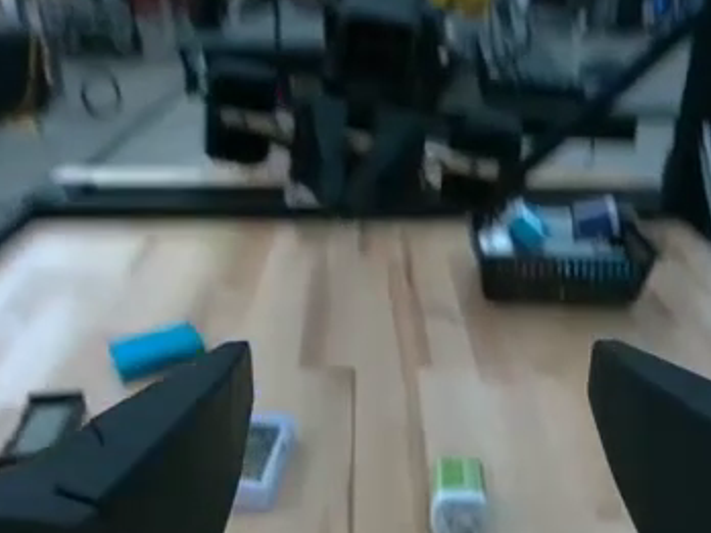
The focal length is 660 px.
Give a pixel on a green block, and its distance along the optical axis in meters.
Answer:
[460,501], 0.331 meters

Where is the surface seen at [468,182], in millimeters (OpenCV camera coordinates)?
(68, -51, 397)

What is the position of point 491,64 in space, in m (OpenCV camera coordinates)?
(0.226, -0.336, 1.088)

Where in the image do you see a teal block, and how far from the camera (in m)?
(158, 350), 0.477 m

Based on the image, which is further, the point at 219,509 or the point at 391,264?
the point at 391,264

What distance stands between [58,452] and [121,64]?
16.800ft

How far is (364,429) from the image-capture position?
422 mm

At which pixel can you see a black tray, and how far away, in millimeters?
(564, 254), 541 millimeters

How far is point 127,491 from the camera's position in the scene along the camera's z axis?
0.208 feet

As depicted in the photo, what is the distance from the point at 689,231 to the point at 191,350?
0.536 m

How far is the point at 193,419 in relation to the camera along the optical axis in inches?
3.12

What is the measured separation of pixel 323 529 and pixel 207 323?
0.234m

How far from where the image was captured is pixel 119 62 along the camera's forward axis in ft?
15.359

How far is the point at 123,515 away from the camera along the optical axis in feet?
0.206

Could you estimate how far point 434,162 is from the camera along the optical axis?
16.07 inches

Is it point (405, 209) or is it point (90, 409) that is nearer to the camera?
point (90, 409)

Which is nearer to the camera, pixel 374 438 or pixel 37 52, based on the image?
pixel 374 438

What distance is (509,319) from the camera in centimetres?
54.1

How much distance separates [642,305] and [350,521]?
33.9cm

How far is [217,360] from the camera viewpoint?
0.318 feet
